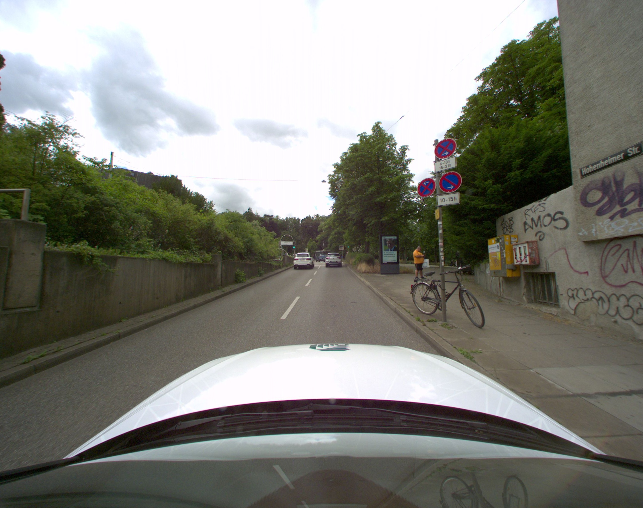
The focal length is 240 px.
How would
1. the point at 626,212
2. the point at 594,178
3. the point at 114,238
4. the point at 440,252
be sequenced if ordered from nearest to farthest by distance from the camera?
the point at 626,212
the point at 594,178
the point at 114,238
the point at 440,252

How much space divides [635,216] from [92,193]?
34.1 feet

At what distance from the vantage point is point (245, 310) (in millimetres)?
6733

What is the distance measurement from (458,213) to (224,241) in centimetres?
1051

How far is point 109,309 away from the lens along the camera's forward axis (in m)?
4.86

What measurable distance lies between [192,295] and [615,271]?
9.69m

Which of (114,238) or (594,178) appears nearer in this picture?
(594,178)

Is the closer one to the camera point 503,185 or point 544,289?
point 544,289

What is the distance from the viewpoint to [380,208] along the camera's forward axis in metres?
17.8

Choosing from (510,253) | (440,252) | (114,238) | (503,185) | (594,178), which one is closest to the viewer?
(594,178)

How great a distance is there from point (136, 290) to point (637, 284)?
8.97m

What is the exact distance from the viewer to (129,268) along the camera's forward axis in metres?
5.35

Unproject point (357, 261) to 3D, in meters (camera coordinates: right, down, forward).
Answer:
(2.66, 0.78, 20.30)

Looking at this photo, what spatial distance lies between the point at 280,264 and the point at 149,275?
1708 cm

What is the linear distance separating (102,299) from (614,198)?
8.89m

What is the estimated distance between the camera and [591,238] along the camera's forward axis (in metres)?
3.85

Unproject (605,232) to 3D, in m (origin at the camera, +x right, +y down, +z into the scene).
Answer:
(4.26, -0.31, 3.67)

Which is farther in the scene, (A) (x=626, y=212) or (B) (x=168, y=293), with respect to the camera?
(B) (x=168, y=293)

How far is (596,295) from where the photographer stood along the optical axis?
153 inches

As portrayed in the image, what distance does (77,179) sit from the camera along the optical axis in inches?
203

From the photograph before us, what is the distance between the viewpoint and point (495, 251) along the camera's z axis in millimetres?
6376

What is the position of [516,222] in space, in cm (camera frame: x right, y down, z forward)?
(466, -73, 587)

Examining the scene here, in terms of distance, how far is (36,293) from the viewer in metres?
3.63
